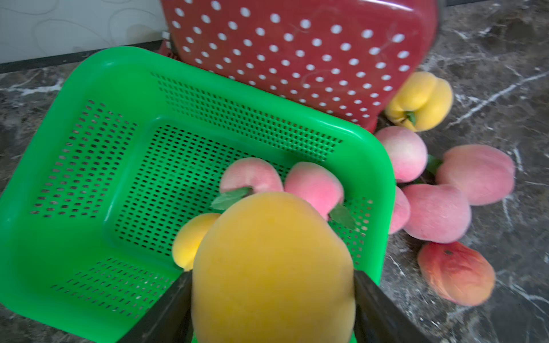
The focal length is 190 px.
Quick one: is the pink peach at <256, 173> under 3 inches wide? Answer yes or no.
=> Yes
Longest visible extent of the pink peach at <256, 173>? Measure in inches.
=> About 2.6 inches
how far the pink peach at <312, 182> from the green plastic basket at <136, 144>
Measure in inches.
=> About 10.3 inches
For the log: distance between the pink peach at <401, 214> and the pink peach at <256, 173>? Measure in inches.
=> About 7.1 inches
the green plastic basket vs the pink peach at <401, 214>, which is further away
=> The green plastic basket
